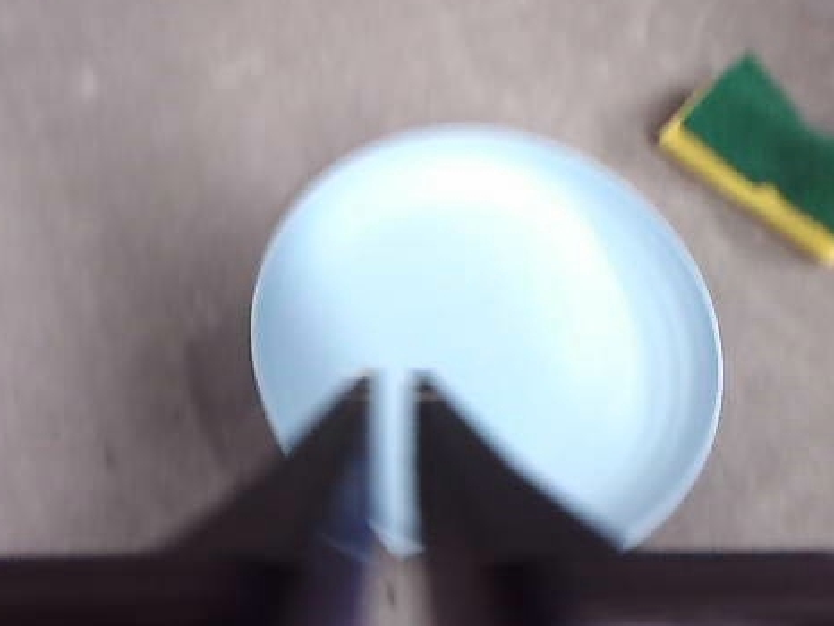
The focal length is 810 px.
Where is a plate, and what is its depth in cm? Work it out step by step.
Pixel: (480, 258)
Opposite edges: (253, 347), (716, 329)
Span in the image = √((716 − 253)² + (347 − 329)²) = 463 px
Actual span ≈ 20.6 cm
Depth = focal length × actual span / span in the image = 810 × 20.6 / 463 = 36.0 cm
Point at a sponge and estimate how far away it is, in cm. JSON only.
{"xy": [818, 186], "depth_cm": 39.9}
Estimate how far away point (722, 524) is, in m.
0.334
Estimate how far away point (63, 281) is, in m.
0.368
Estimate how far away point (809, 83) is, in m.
0.473
